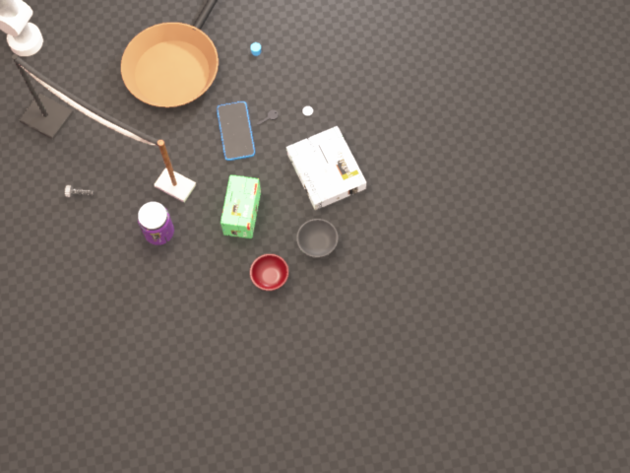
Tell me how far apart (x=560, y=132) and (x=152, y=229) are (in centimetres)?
100.7

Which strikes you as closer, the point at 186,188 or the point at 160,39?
the point at 186,188

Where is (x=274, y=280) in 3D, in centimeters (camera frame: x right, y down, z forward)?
(-9.4, 10.1, 246.5)

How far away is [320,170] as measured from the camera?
253.0 centimetres

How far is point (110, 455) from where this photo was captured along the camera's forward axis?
2.325 m

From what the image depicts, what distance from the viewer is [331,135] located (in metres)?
2.565

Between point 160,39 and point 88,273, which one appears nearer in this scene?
point 88,273

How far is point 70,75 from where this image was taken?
8.816 ft

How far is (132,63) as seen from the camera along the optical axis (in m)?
2.676

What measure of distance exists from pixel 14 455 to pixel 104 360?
0.919 ft

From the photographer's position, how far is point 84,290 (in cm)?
247.1

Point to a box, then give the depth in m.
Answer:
[240,207], 2.461 m

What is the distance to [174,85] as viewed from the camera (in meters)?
2.665

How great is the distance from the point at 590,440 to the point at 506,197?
0.594 metres

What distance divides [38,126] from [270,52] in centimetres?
60.0

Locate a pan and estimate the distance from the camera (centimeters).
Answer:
[170, 62], 269.0 centimeters

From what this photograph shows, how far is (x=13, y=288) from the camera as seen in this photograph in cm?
247.6

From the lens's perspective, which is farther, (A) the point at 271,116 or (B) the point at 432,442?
(A) the point at 271,116

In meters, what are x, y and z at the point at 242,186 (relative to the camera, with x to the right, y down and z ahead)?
(-0.168, -0.115, 2.481)
